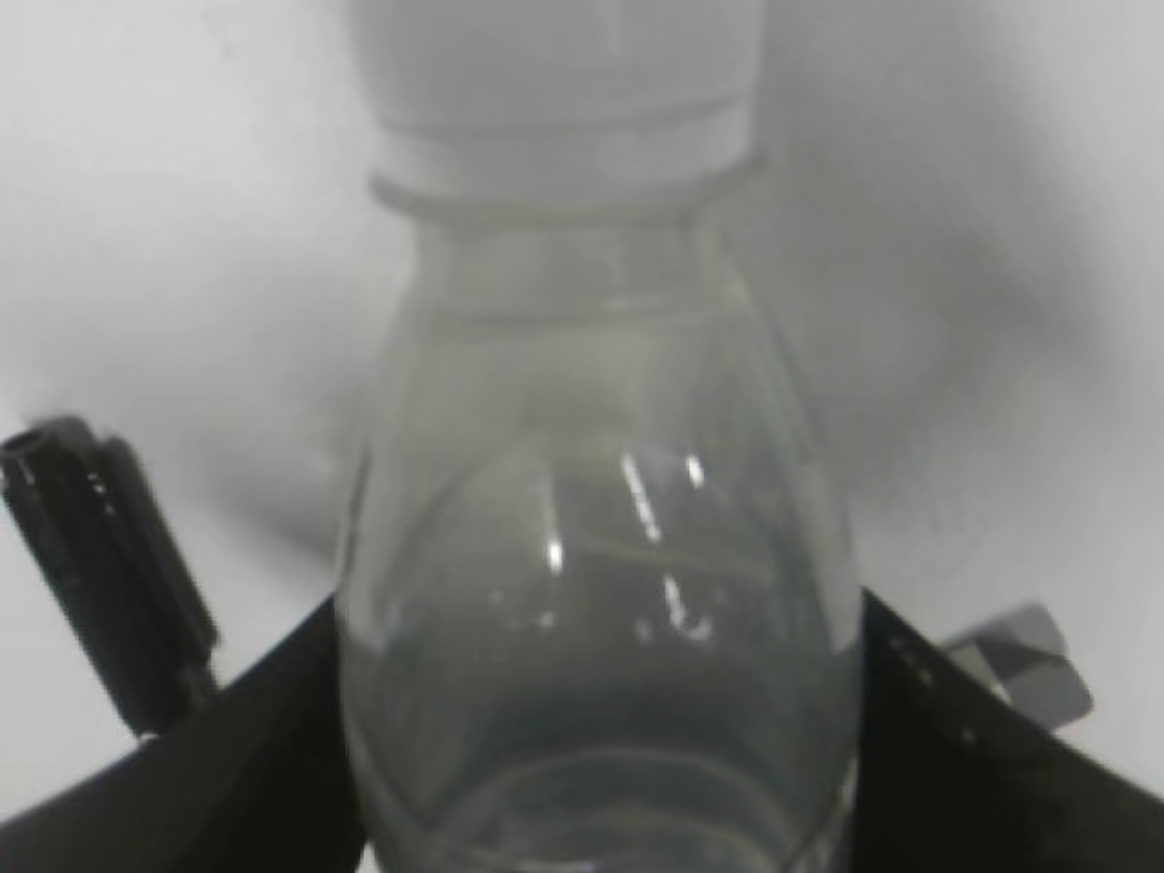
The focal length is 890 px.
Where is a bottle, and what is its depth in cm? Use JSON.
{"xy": [601, 599], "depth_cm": 13.3}
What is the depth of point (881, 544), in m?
0.137
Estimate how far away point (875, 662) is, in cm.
9.5
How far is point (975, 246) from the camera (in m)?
0.114
